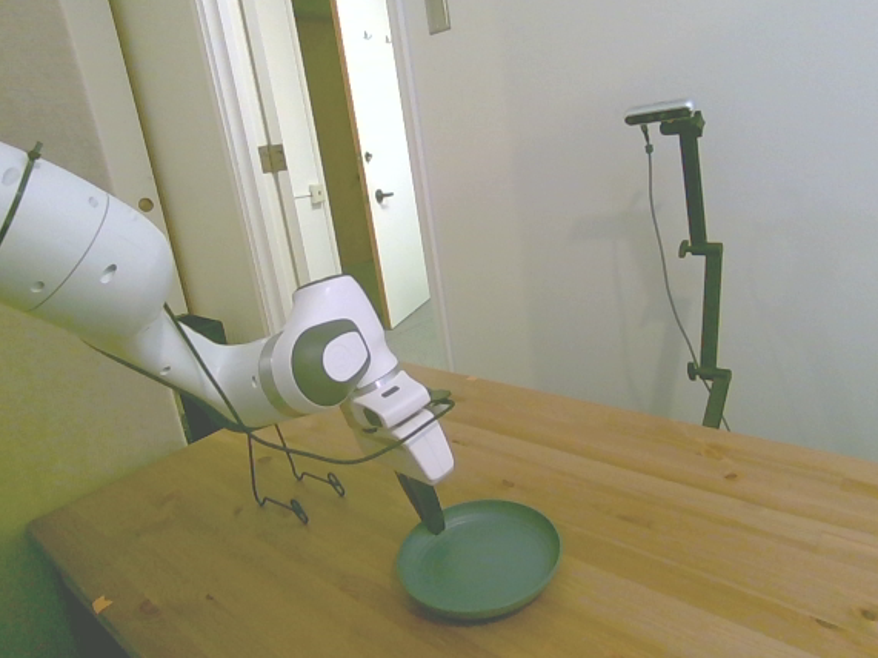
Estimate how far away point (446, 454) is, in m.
0.677
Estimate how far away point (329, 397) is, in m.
0.617
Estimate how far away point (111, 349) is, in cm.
53.3
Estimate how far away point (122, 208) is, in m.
0.474
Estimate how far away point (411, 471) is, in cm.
70.4
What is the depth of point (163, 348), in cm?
59.3
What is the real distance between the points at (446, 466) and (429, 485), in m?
0.093
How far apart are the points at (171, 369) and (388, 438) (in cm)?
25.7
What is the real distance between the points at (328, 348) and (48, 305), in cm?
24.8
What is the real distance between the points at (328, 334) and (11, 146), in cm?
30.7
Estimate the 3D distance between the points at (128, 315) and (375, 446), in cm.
37.9
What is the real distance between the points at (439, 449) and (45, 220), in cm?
43.0
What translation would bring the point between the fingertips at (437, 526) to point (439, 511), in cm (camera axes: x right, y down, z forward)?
0.2, -2.4, -1.1
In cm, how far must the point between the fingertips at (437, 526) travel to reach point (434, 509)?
3.2
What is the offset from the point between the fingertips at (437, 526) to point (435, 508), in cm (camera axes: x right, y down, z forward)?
-0.1, -2.9, -1.4
